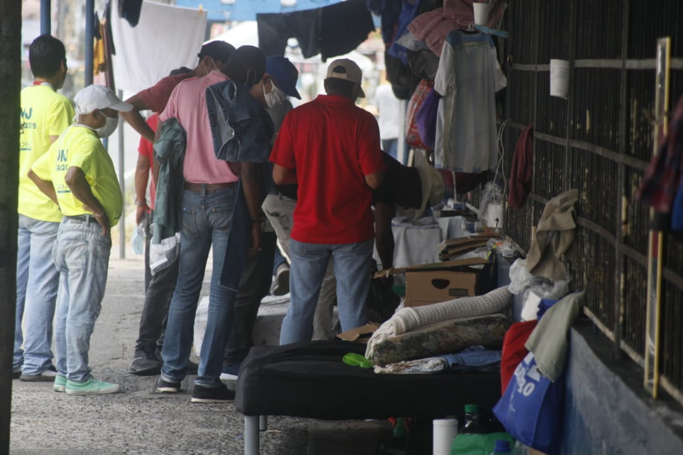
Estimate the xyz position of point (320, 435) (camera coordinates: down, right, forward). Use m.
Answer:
(1.25, -0.13, 12.36)

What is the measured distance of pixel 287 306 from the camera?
50.5 ft

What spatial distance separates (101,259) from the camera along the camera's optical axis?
13.7 m

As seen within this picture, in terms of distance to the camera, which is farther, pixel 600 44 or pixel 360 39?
pixel 360 39

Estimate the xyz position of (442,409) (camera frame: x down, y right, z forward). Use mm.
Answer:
(920, 512, 10338)

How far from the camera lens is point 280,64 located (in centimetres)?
1633

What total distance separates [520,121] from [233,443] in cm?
286

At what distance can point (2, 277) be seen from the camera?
28.4ft

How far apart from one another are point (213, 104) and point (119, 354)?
11.3 ft

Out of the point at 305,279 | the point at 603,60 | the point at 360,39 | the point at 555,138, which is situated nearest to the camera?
the point at 603,60

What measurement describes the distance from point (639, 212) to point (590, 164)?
172 cm

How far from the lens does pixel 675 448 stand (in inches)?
219

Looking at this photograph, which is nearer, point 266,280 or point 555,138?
point 555,138

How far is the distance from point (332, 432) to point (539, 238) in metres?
3.59

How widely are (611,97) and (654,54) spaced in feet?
3.94

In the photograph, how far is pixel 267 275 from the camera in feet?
47.3

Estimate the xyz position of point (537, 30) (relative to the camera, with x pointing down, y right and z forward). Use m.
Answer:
(-1.12, 1.12, 11.68)

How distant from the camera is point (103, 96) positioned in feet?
44.7

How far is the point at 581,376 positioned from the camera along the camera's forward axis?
804 cm

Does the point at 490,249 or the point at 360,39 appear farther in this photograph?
the point at 360,39

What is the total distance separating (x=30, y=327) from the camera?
564 inches

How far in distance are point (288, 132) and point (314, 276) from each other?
37.1 inches

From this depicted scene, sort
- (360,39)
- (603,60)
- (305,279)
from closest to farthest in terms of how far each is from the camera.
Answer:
1. (603,60)
2. (305,279)
3. (360,39)
